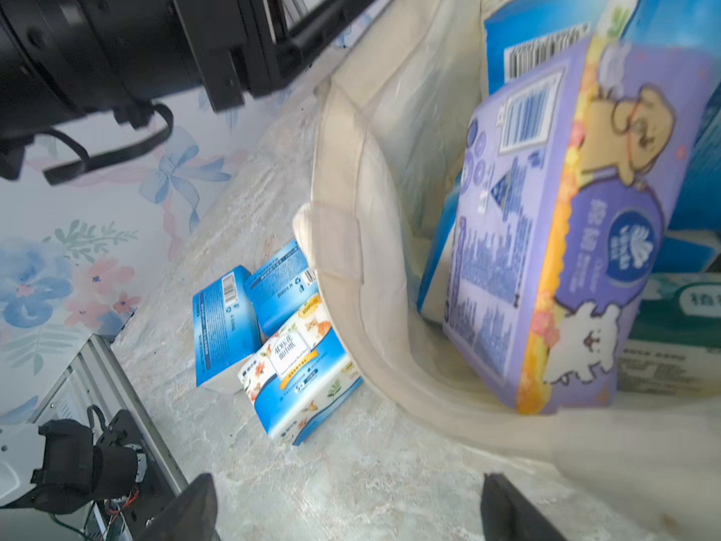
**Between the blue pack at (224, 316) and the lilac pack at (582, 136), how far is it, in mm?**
413

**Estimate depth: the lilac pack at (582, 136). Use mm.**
126

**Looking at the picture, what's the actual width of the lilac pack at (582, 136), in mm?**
98

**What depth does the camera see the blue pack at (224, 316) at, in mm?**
441

